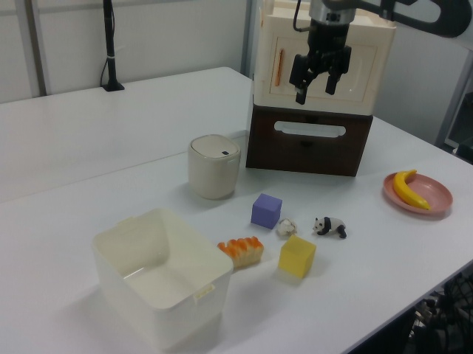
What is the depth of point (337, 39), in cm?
86.5
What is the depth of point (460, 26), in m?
0.604
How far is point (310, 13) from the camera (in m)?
0.860
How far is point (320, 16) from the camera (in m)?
0.842
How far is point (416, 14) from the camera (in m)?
0.630
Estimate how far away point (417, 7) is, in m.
0.624
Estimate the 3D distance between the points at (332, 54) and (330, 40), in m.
0.058
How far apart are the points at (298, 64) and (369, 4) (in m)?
0.233
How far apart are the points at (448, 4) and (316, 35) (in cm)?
30.4
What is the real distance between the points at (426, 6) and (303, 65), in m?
0.294
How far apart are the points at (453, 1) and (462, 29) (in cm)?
4.1
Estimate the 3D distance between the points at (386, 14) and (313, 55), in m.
0.240
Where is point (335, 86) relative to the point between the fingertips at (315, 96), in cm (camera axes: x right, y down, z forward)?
4.3, -2.4, 0.6
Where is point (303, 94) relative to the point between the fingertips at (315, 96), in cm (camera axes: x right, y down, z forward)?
-3.4, 0.2, -4.3
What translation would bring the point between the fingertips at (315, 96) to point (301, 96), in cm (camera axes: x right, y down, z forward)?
-3.7, 0.6, -4.3
